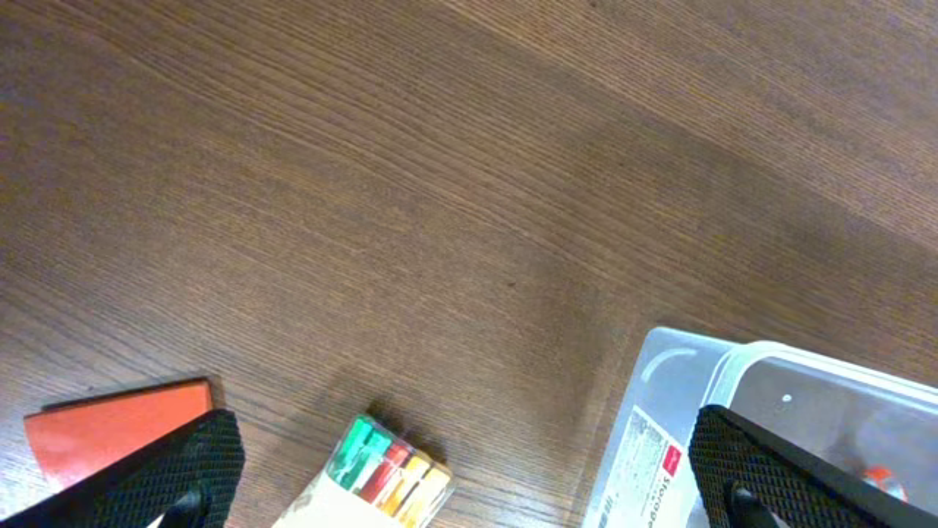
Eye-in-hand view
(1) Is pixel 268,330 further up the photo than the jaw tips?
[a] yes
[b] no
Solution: a
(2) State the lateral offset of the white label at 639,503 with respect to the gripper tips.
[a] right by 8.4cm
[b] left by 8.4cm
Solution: a
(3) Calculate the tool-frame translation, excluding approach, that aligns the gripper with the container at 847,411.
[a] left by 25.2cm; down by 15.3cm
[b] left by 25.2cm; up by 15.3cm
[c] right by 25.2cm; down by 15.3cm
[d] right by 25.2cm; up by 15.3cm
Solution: c
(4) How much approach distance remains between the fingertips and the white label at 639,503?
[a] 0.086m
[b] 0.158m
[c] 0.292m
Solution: a
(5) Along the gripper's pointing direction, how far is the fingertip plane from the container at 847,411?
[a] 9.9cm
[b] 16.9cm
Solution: b
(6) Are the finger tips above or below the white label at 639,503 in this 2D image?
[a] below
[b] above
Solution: b
